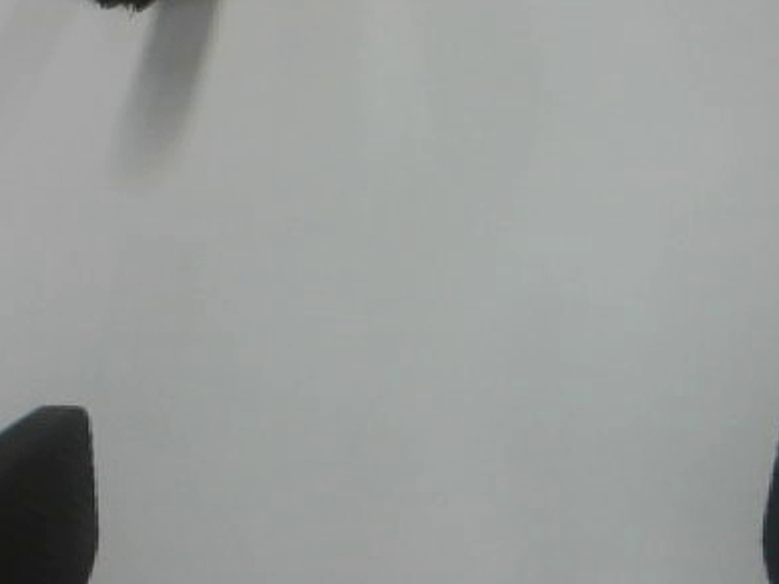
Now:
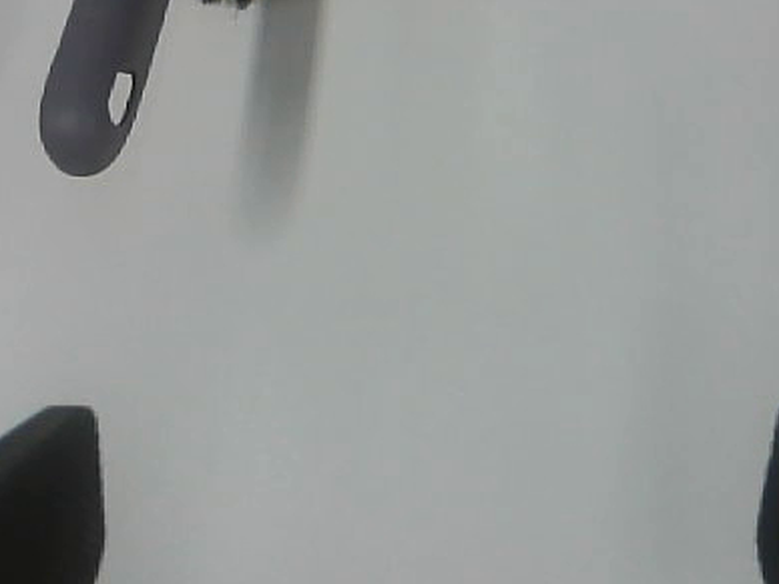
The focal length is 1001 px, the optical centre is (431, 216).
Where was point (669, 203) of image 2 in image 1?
[551, 139]
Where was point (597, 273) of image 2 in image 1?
[484, 196]
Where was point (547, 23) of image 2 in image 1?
[428, 14]
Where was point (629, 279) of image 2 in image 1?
[516, 199]
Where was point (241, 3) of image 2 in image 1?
[138, 7]
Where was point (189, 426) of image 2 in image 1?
[40, 349]
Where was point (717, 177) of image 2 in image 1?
[594, 118]
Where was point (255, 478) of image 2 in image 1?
[111, 395]
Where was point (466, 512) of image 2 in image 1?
[350, 413]
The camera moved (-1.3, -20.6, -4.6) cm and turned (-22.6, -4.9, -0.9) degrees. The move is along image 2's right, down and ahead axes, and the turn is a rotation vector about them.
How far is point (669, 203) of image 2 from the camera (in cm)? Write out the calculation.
In image 1: (551, 139)
Lens distortion: small
With the camera's turn undone = (551, 139) rotated by (22.6, 4.9, 0.9) degrees = (665, -296)
Shift in y = -296 - 203 = -499 px
Pixels from centre = -296 - 216 = -512 px
Depth = (focal length · move down - pixels from centre · move ahead) / shift = (1001 · (-20.6) - (-512) · (-4.6)) / (-499) = (-20620.6 - 2355.2) / (-499) = -22975.8 / (-499) = 46.0 cm
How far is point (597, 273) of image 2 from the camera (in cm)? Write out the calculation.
In image 1: (484, 196)
Lens distortion: small
With the camera's turn undone = (484, 196) rotated by (22.6, 4.9, 0.9) degrees = (584, -225)
Shift in y = -225 - 273 = -498 px
Pixels from centre = -225 - 216 = -441 px
Depth = (focal length · move down - pixels from centre · move ahead) / shift = (1001 · (-20.6) - (-441) · (-4.6)) / (-498) = (-20620.6 - 2028.6) / (-498) = -22649.2 / (-498) = 45.5 cm
